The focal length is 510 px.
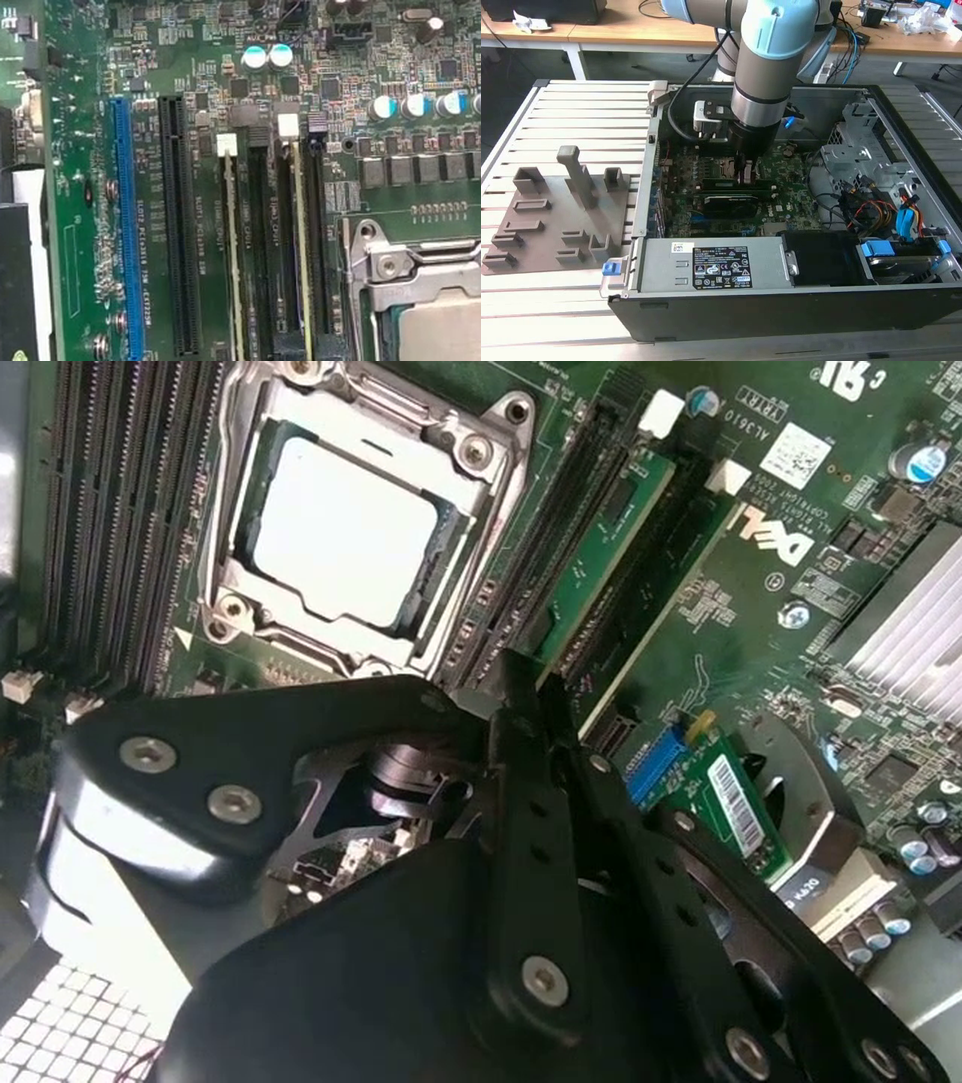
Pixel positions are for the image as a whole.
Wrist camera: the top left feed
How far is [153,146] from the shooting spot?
18.6cm

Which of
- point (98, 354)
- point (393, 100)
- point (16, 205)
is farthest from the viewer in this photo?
point (393, 100)

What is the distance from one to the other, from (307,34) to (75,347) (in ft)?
0.421

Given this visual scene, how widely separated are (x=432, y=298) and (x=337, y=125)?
0.235 feet

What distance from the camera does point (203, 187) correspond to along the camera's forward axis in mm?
186

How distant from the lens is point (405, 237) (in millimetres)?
187

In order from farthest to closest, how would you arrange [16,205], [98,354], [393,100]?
[393,100] > [98,354] > [16,205]

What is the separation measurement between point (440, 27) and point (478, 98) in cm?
3.1

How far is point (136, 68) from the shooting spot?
18.6 centimetres

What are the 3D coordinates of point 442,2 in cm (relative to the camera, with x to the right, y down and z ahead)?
(7.7, -6.8, 18.7)

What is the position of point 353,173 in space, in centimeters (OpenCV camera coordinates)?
(4.2, -0.3, 18.7)

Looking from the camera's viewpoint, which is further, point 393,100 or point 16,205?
point 393,100

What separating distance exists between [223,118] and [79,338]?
0.297 ft

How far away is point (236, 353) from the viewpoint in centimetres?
18.3

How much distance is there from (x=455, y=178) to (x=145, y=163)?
113mm

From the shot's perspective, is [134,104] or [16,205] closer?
[16,205]

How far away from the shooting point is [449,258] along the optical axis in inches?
7.24

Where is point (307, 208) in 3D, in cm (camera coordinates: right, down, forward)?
(2.4, 1.0, 18.0)

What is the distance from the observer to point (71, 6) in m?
0.134

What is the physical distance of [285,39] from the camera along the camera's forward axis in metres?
0.186

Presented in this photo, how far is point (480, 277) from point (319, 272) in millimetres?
59

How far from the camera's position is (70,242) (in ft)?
0.407
